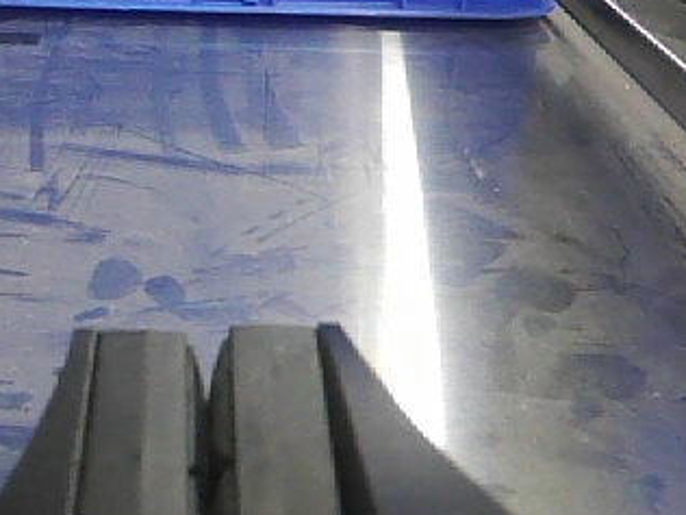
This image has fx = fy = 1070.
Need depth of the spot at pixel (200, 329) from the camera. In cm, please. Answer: 28.3 cm
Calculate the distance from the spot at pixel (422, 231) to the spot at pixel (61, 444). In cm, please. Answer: 25.4 cm
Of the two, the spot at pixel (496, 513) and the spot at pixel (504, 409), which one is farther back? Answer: The spot at pixel (504, 409)
